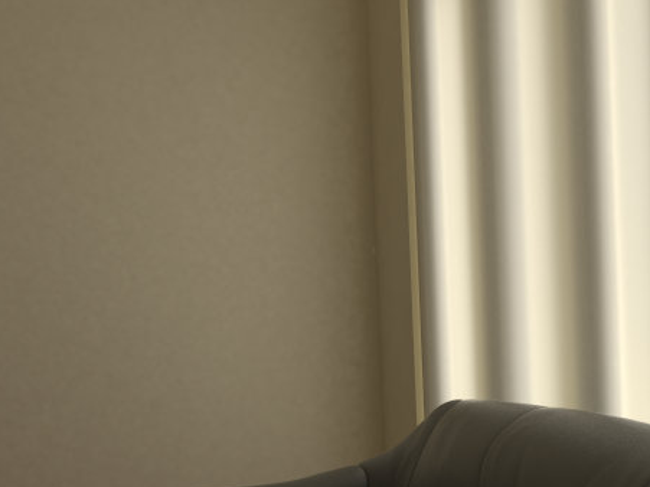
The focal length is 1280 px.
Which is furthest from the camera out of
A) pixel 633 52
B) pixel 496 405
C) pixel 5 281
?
pixel 5 281

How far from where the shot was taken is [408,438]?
4014 millimetres

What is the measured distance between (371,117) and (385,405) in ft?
3.81

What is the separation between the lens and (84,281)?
4771 mm

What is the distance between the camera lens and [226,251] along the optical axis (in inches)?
195

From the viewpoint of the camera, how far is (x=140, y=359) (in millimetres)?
4841

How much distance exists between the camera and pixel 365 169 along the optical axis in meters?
5.15

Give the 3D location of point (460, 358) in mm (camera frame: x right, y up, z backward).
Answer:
(471, -398, -4418)

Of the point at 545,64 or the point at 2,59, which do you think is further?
the point at 2,59

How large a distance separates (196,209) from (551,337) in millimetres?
1655

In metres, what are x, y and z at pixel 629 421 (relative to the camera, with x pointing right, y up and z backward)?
(0.74, -0.43, -3.07)

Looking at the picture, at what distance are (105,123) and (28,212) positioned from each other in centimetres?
44

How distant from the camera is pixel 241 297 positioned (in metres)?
4.97

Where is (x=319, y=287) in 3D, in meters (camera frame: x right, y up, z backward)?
(-0.02, -0.18, -5.08)

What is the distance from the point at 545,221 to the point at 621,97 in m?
0.54

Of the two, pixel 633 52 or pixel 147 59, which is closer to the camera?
pixel 633 52

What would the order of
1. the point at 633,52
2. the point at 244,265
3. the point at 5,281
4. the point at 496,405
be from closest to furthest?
the point at 633,52
the point at 496,405
the point at 5,281
the point at 244,265

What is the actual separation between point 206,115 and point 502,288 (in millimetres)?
1462

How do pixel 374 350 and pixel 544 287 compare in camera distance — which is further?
pixel 374 350

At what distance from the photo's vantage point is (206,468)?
194 inches

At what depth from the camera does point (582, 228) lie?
362 cm

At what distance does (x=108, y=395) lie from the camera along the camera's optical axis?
480cm

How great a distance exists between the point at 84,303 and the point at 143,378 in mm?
361
